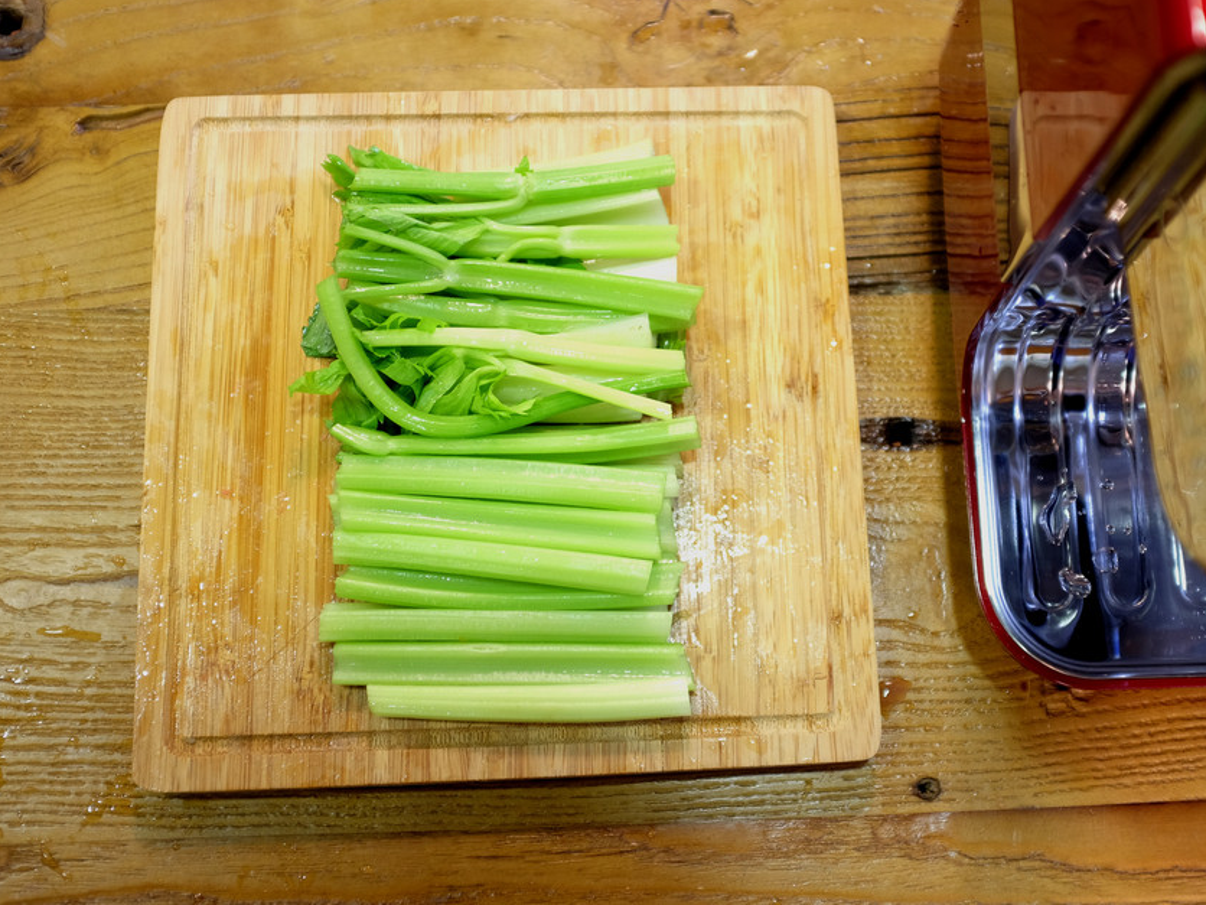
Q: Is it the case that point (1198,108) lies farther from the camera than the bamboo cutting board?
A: no
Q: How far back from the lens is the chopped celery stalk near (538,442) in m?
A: 0.573
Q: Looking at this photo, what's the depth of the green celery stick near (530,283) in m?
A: 0.584
